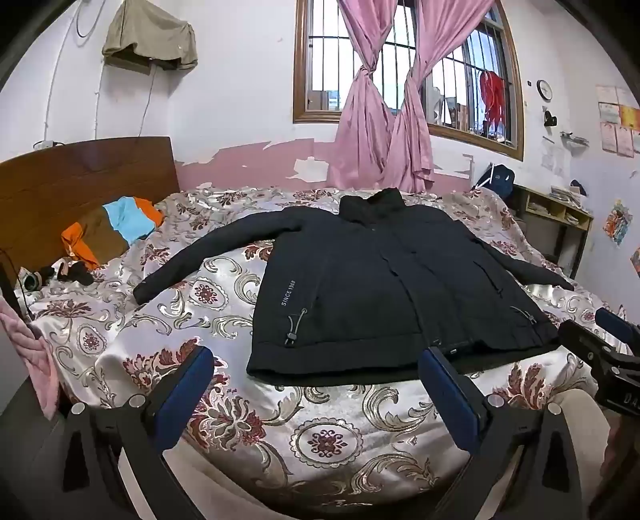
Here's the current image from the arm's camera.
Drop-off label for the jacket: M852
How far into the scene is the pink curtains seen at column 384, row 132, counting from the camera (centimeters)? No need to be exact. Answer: Approximately 128 centimeters.
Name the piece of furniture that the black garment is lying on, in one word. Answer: Bed
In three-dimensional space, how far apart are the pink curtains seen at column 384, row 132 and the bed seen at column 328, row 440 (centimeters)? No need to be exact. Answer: My estimate is 155 centimeters.
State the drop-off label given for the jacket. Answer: M852
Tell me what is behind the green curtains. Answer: The curtains are pink; a barred window is behind them.
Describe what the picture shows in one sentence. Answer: A black jacket is spread out on a bed with a patterned cover, in front of a barred window with pink curtains, with black gripper jaws in the foreground.
